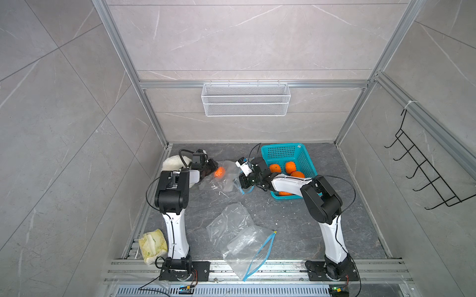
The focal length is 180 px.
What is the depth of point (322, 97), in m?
1.012
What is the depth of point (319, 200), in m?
0.556
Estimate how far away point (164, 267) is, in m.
0.757
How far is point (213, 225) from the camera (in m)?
0.847
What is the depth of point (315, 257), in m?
0.790
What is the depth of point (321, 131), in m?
1.204
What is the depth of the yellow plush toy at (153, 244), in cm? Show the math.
Edge pixels: (149, 231), (157, 257)
Physical span ≈ 11.8 cm
Span in the image = √((157 − 149)² + (257 − 231)²) = 27 px
Distance from the camera = focal length × physical span ÷ span in the image = 180 × 11.8 ÷ 27 = 78.7 cm
